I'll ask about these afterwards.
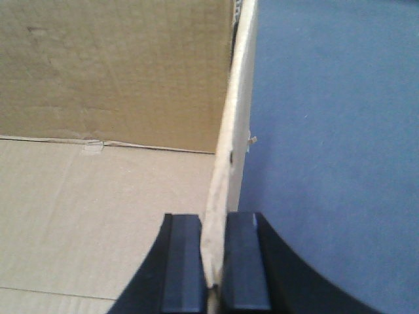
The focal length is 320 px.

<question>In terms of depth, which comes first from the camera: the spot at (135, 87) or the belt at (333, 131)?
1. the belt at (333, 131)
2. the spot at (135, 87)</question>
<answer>2</answer>
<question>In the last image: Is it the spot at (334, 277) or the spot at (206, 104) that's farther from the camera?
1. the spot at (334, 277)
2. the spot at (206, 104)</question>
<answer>1</answer>
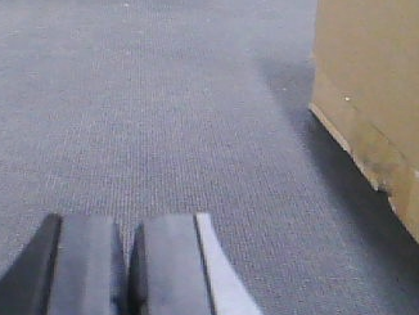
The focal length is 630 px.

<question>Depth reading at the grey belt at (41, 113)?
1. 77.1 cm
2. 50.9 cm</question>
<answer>2</answer>
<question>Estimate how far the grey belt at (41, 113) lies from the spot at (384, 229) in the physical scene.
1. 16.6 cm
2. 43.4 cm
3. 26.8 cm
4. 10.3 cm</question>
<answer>3</answer>
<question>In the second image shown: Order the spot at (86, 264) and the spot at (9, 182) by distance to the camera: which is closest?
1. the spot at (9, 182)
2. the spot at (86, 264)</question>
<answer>2</answer>
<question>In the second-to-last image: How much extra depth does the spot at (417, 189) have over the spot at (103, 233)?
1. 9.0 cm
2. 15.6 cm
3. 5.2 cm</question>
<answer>2</answer>
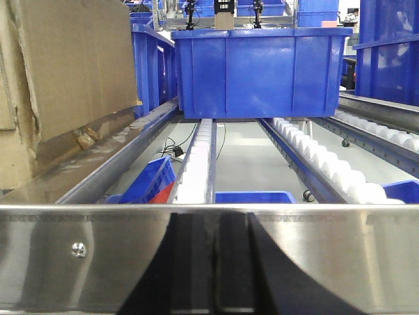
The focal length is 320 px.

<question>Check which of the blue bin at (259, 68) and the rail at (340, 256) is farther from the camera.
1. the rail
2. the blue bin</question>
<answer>2</answer>
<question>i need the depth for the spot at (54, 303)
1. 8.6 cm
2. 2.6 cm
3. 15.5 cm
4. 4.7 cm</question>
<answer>3</answer>
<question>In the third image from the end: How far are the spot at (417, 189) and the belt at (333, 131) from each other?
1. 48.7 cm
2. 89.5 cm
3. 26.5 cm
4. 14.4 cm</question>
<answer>4</answer>
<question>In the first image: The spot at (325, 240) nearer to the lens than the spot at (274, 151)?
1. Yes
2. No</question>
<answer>1</answer>
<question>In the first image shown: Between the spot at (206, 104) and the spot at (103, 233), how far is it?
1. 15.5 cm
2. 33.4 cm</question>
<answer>1</answer>
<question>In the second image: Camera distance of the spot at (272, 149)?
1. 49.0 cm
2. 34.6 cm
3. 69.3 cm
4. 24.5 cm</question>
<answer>1</answer>
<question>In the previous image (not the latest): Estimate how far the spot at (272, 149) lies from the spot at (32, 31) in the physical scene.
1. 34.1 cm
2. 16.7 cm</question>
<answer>1</answer>
